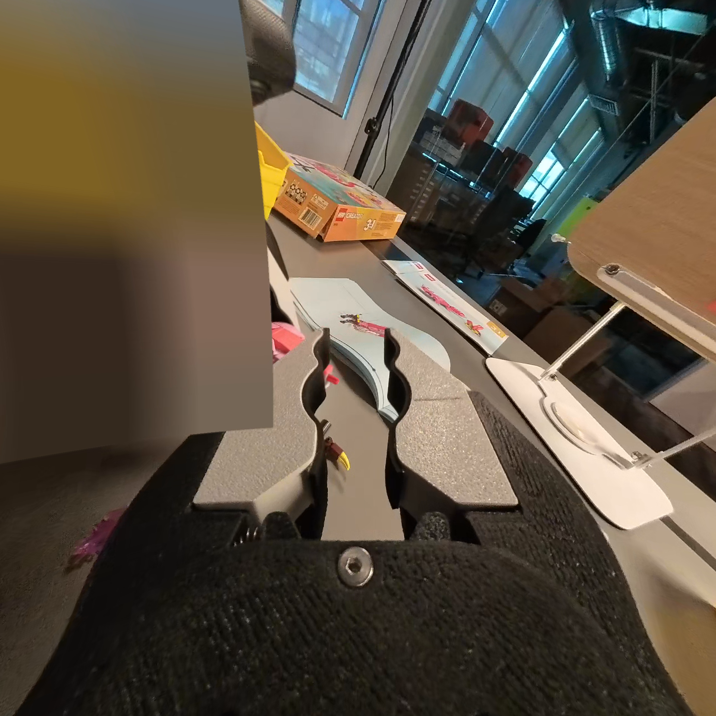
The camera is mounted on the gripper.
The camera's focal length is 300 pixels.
Identify whichever of the model at pixel <285, 337> and the orange box at pixel <341, 201> lies farther from the camera. Use a full sentence.
Between the orange box at pixel <341, 201> and the model at pixel <285, 337>, the one that lies farther from the camera is the orange box.
Give an estimate of the distance between the orange box at pixel <341, 201> and the model at pixel <285, 337>. Use a full sentence.
Between the orange box at pixel <341, 201> and the model at pixel <285, 337>, the distance is 0.34 metres.
From where the camera is, is pixel <347, 41> the more distant one compared to pixel <503, 44>?
Nope
Do you think pixel <525, 79> or pixel <577, 101> is closer to the camera? Use a full sentence.
Comparing how far pixel <525, 79> and pixel <577, 101> are from the camera, the nearer is pixel <525, 79>.
Depth reading at pixel <682, 63>? Use a full sentence.
The depth of pixel <682, 63> is 3.33 metres.
What is the depth value of pixel <370, 598>? Use a full sentence.
Pixel <370, 598> appears at a camera distance of 0.05 metres.
Say the depth of pixel <508, 108>. Use a full sentence.
From the lens, pixel <508, 108> is about 4.32 metres away.
So how far is pixel <347, 41> from pixel <503, 44>? Use a full sentence.
In the real scene, pixel <347, 41> and pixel <503, 44> are separated by 2.24 metres, point to point.
